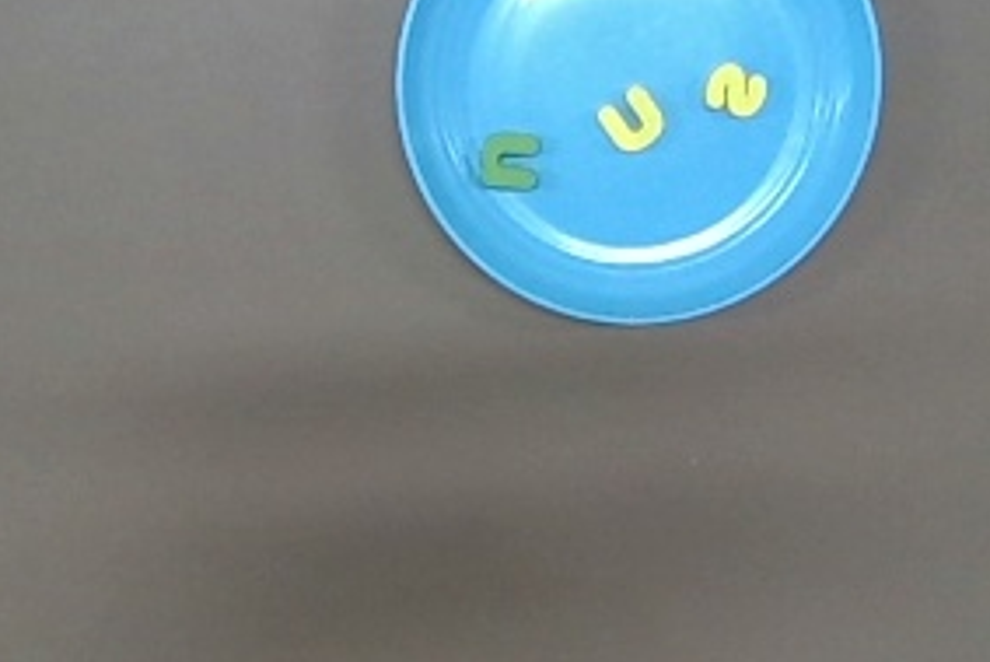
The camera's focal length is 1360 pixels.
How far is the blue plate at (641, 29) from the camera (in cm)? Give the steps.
Physical span ≈ 19.7 cm
Opposite edges: (397, 82), (879, 82)
Span in the image = 879 − 397 = 482 px
Depth = focal length × physical span / span in the image = 1360 × 19.7 / 482 = 55.6 cm
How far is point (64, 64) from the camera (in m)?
0.57
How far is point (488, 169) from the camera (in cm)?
57.1
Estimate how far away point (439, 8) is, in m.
0.55
